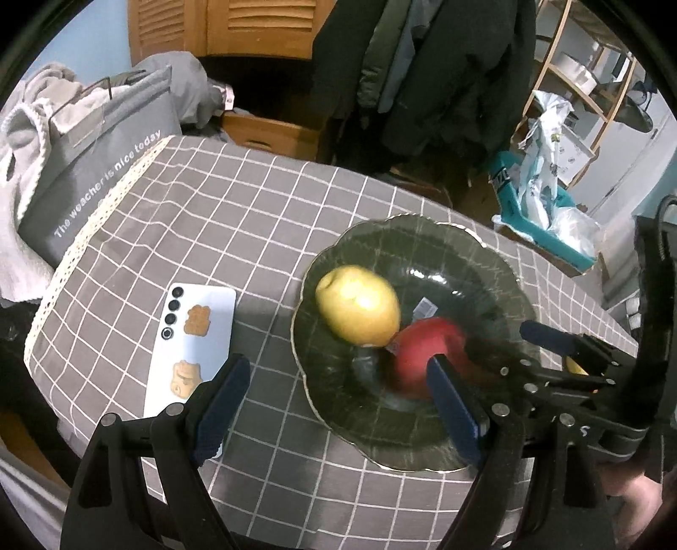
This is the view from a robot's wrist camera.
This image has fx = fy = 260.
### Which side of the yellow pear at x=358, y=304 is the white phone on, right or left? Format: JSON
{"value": "left"}

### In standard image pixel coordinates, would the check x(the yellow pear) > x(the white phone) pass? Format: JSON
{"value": "yes"}

